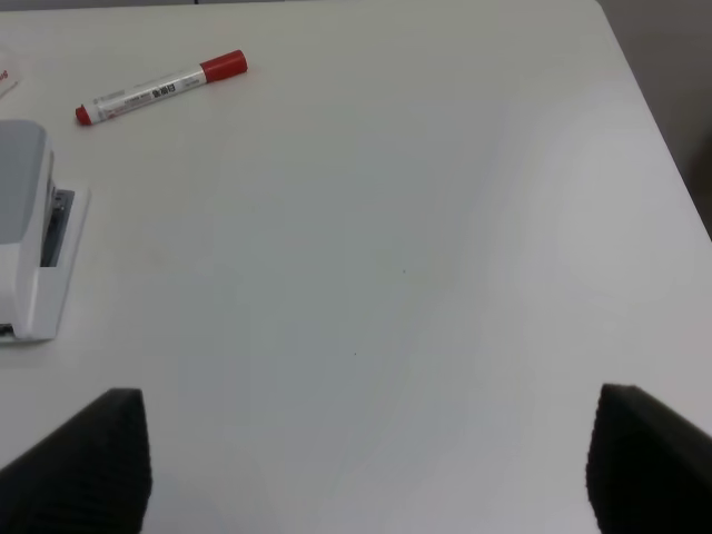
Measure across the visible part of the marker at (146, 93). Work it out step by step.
Real span ≈ 14.5 cm
Opposite edges: (76, 118), (245, 59)
Apparent span = √((245 − 76)² + (118 − 59)²) = 179 px
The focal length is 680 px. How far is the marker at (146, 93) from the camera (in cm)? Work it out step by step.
Distance = focal length × real span / apparent span = 680 × 14.5 / 179 = 55.1 cm
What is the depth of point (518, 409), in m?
0.405
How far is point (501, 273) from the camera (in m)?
0.466
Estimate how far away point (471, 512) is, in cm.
36.8
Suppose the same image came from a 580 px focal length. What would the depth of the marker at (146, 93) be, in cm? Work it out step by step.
Distance = focal length × real span / apparent span = 580 × 14.5 / 179 = 47.0 cm
